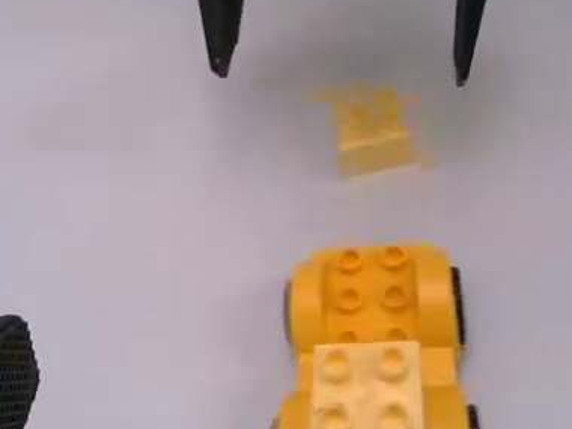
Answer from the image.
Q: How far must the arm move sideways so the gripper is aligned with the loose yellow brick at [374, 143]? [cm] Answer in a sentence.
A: To line the gripper up with the loose yellow brick at [374, 143], it needs to move 2.6 cm to the right.
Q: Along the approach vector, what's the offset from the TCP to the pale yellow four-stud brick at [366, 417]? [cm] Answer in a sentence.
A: Along where the gripper points, the separation between its tips and the pale yellow four-stud brick at [366, 417] is 3.9 cm.
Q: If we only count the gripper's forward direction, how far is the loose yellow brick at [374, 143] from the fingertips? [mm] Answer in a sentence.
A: Ignoring sideways offset, the loose yellow brick at [374, 143] is ahead of the fingertips along the gripper's axis by 166 mm.
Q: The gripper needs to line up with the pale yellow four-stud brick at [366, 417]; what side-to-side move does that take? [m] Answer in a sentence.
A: The sideways correction needed to align the end effector with the pale yellow four-stud brick at [366, 417] is 0.014 m to the right.
